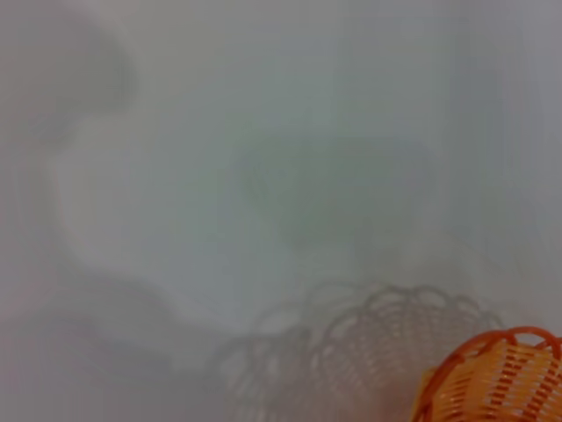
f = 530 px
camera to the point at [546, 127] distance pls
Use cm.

Roughly 36.8 cm.

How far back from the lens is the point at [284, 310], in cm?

Roughly 22.6 cm.

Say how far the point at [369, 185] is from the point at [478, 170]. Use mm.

Roughly 92 mm.

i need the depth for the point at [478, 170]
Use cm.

Roughly 31.7 cm.

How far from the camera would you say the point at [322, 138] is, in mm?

Roughly 248 mm.

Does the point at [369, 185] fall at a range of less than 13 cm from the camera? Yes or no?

No.

